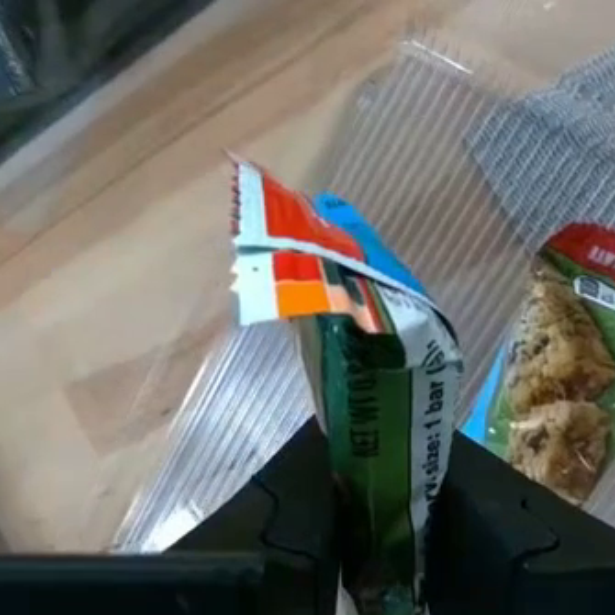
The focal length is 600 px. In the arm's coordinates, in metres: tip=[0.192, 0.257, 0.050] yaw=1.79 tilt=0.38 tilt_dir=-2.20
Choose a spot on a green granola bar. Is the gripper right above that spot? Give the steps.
Green granola bar: at (368, 375)
Going straight down, the gripper lands at: (382, 439)
Offset right in the picture ≈ 0.006 m (as if seen from straight overhead; perspective puts the point's pixel left of the landing spot)
Offset up in the picture ≈ 0.017 m
Picture right, in the arm's axes = (cos(yaw), sin(yaw)) = (cos(1.79), sin(1.79)) = (-0.217, 0.976)
Picture up, in the arm's axes = (-sin(yaw), cos(yaw)) = (-0.976, -0.217)
Move = offset right × picture right + offset up × picture up = 0.006 × (-0.217, 0.976) + 0.017 × (-0.976, -0.217) = (-0.018, 0.002) m
New position = tip + move = (0.192, 0.257) + (-0.018, 0.002) = (0.174, 0.259) m
Length of the move = √((-0.018)² + 0.002²) = 0.018 m
Lined up (within 0.02 m)? 0.018 < 0.02, so yes
